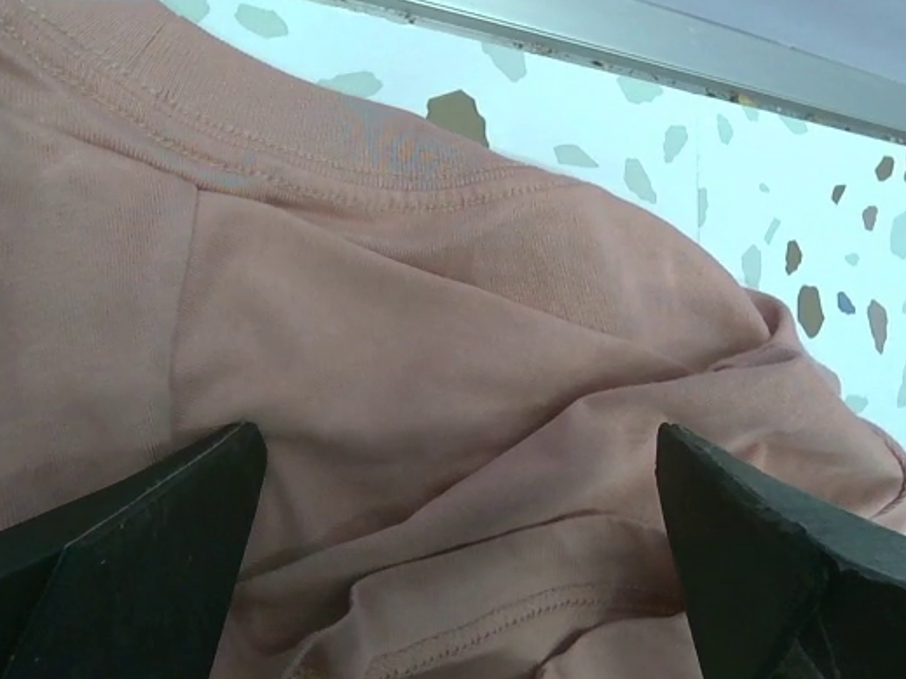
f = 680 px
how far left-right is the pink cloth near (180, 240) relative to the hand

left: 5.4cm

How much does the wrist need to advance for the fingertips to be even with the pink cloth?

2.3cm

